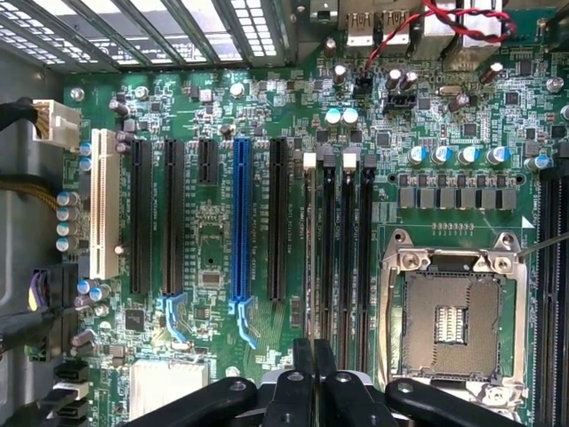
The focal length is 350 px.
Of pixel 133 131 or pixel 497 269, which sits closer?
pixel 497 269

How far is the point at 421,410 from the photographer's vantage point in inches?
3.70

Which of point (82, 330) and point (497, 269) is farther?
point (82, 330)

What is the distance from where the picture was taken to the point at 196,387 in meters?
0.201

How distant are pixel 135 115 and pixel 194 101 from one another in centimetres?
3.7

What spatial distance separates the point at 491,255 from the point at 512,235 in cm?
1.6

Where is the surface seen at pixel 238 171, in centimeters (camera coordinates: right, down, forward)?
(-2.5, -2.6, 19.4)

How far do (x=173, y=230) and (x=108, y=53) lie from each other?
104 mm

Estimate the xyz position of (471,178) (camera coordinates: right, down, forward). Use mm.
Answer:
(102, -21, 188)

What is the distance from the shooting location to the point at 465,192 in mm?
184

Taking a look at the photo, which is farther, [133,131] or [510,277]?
[133,131]

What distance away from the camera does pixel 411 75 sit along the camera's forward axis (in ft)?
0.590

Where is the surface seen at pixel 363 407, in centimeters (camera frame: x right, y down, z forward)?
(2.1, 5.1, 9.2)

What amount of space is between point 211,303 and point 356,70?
157 mm

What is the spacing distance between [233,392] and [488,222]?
161 mm

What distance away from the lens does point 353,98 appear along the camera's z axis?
196 millimetres

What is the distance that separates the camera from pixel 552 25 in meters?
0.178

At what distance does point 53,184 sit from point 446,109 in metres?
0.234

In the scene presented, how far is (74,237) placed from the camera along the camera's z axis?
212 mm

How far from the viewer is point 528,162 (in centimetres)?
18.4

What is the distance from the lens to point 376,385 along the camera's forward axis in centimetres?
19.4
